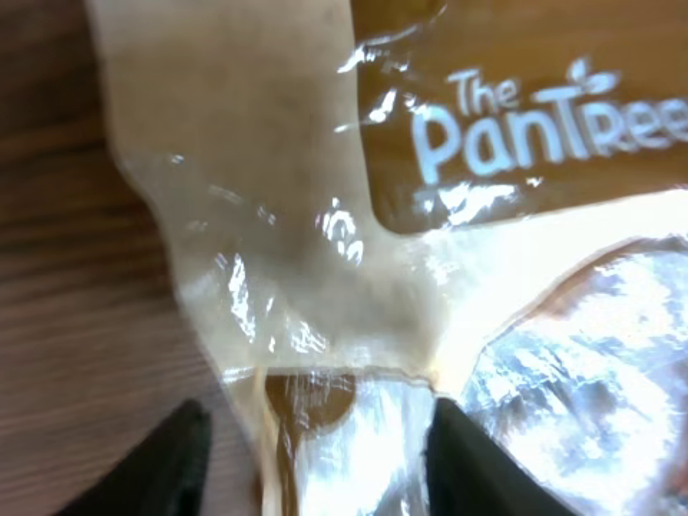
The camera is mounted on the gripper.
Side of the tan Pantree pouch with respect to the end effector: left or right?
right

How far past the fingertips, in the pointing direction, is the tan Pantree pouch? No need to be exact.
32 mm

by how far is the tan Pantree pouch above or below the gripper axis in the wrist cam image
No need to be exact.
up: 47 mm

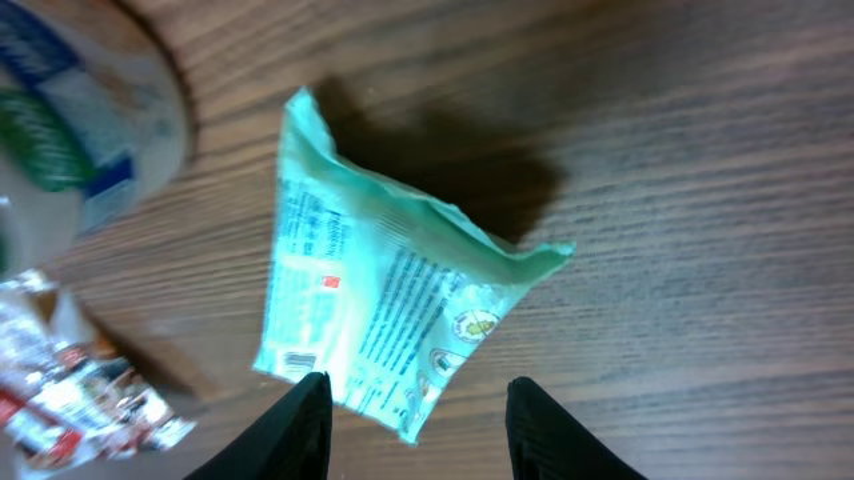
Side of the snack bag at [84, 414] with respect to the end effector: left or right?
left

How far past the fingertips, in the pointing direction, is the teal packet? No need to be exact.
29 mm

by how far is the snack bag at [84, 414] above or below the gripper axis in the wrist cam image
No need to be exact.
down: 106 mm

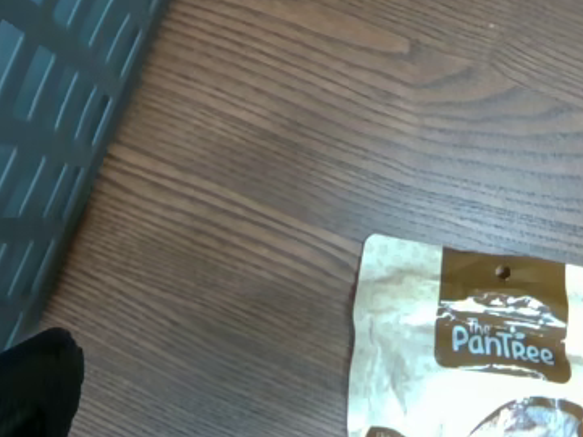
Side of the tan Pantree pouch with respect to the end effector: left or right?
right

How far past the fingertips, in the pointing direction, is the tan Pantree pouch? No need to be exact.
136 mm

